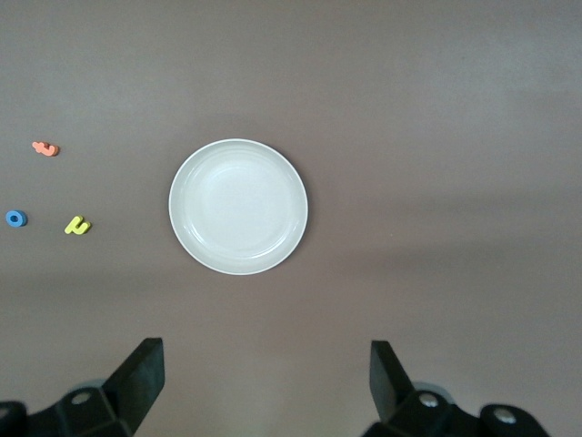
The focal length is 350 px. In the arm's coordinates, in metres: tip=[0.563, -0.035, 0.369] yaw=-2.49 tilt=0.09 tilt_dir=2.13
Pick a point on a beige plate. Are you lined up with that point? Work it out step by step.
Beige plate: at (238, 206)
Going straight down, the gripper lands at: (285, 209)
Gap right in the picture ≈ -0.069 m
Gap up in the picture ≈ 0.006 m
Picture right, in the arm's axes = (cos(yaw), sin(yaw)) = (cos(-2.49), sin(-2.49)) = (-0.795, -0.606)
Picture up, in the arm's axes = (-sin(yaw), cos(yaw)) = (0.606, -0.795)
Move = gap right × picture right + gap up × picture up = -0.069 × (-0.795, -0.606) + 0.006 × (0.606, -0.795) = (0.058, 0.037) m
New position = tip + move = (0.563, -0.035) + (0.058, 0.037) = (0.621, 0.002) m
Length of the move = √(0.058² + 0.037²) = 0.069 m
Lined up (within 0.02 m)? 0.069 ≥ 0.02, so no
